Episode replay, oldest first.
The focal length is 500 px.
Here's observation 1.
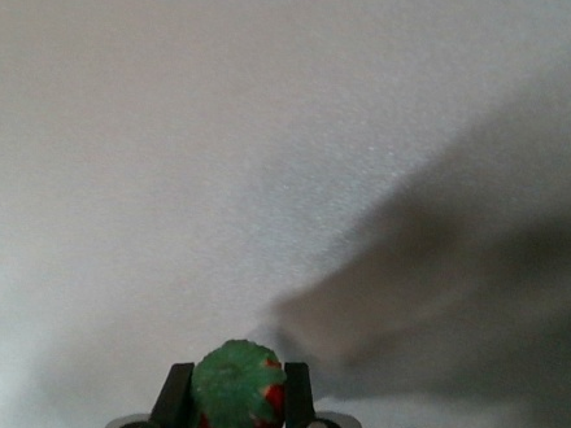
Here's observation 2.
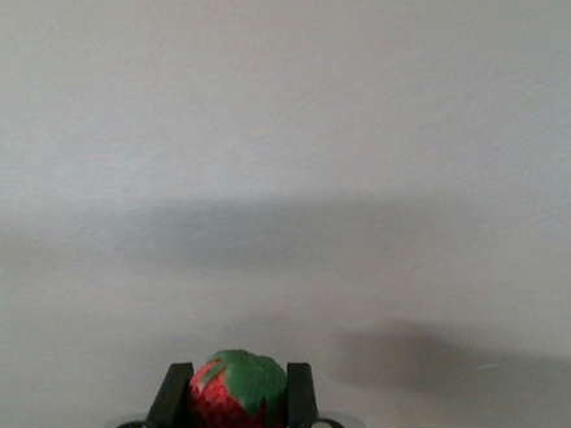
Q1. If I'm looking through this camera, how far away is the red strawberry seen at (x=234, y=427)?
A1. I'd say 0.135 m.

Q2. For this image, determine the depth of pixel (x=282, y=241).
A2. Pixel (x=282, y=241) sits about 0.219 m away.

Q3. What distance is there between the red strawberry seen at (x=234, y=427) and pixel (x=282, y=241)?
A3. Estimated: 0.096 m.

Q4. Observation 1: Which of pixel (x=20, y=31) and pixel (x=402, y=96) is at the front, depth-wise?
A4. Closer: pixel (x=402, y=96)

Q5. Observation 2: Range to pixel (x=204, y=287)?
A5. I'd estimate 0.233 m.

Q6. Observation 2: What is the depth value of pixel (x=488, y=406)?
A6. Roughly 0.192 m.

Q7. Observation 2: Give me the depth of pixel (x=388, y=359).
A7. Looks like 0.204 m.

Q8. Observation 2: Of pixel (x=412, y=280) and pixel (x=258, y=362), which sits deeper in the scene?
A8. It's pixel (x=412, y=280).

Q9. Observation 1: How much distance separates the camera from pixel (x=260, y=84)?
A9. 0.139 m or so.

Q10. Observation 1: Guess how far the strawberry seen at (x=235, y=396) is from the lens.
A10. I'd estimate 0.130 m.

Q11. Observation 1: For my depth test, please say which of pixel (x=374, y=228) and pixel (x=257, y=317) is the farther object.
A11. It would be pixel (x=257, y=317).

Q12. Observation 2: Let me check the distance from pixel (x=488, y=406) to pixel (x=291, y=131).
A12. It comes to 0.134 m.

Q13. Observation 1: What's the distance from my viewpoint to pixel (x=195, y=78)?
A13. Its depth is about 0.151 m.

